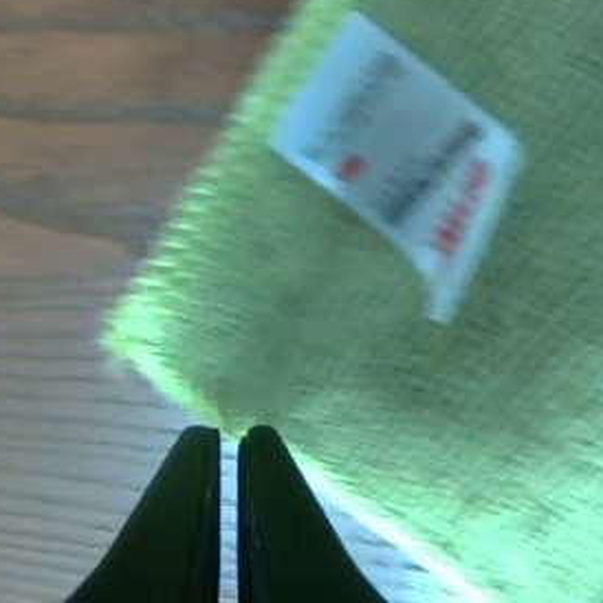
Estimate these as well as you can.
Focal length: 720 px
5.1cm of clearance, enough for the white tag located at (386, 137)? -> yes
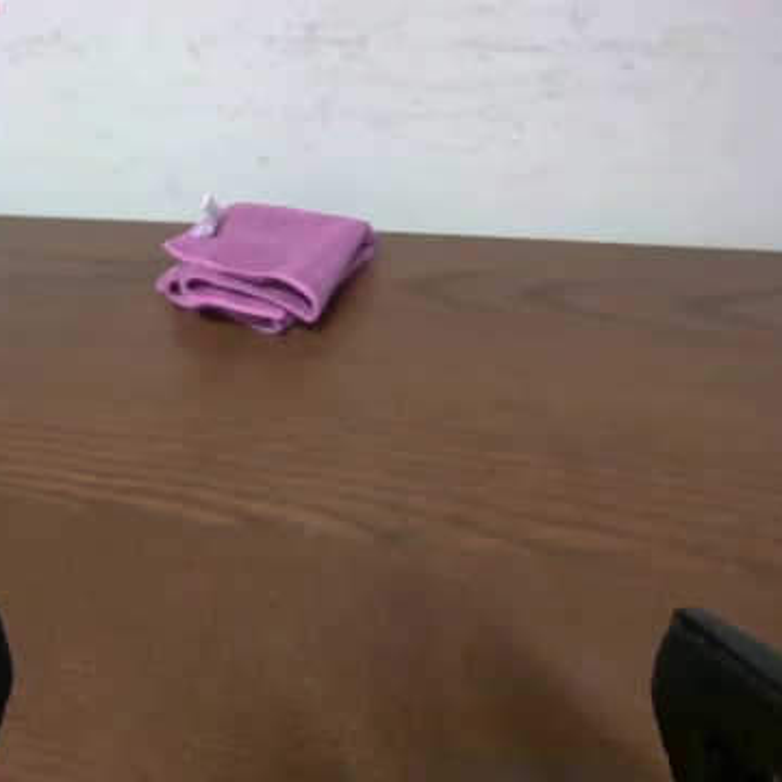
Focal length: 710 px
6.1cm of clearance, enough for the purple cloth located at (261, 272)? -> no
